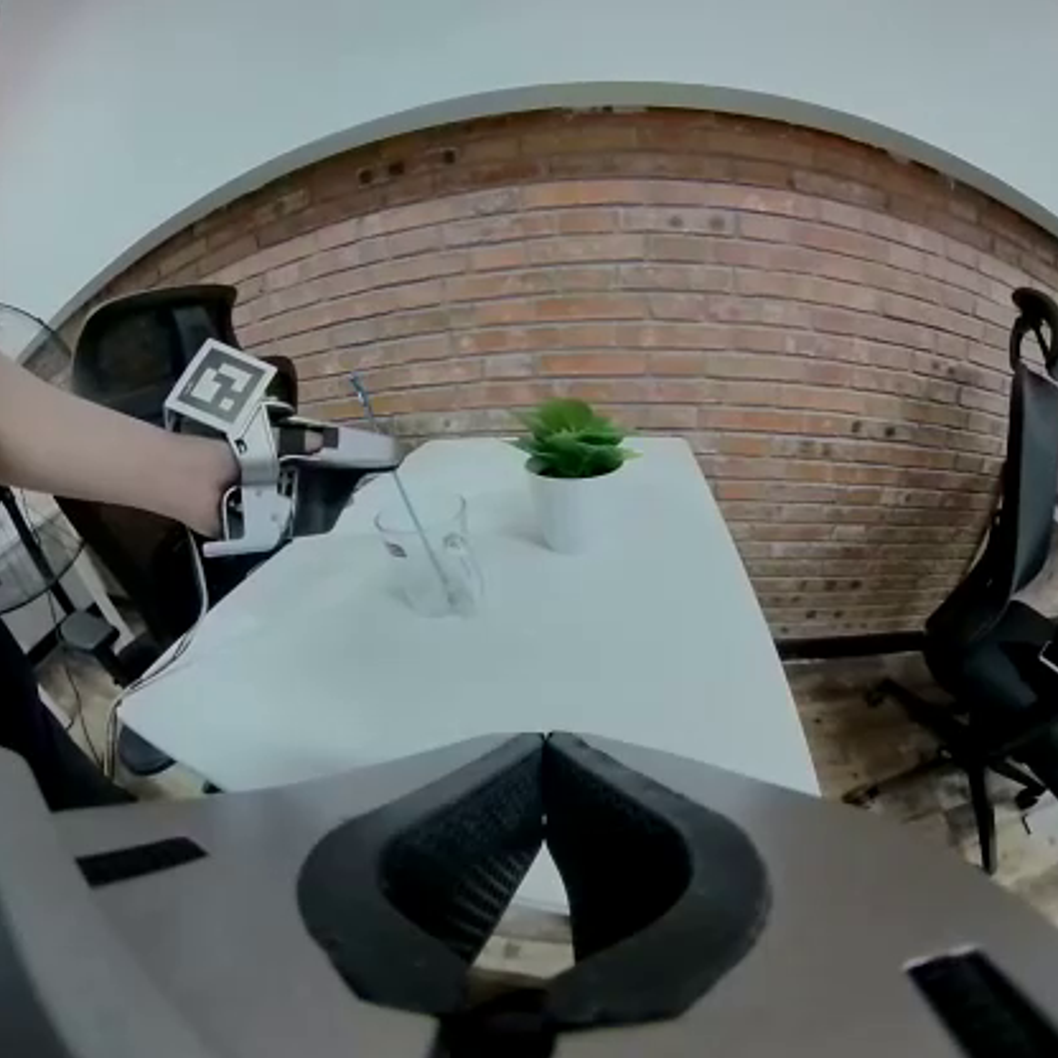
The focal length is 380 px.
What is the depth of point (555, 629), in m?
0.342
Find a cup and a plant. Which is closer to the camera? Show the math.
Cup: at (436, 581), depth ≈ 33.6 cm
Plant: at (568, 438), depth ≈ 37.1 cm
Depths: 33.6 < 37.1
Answer: cup
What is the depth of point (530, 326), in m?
0.760
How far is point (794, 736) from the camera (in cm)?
22.6
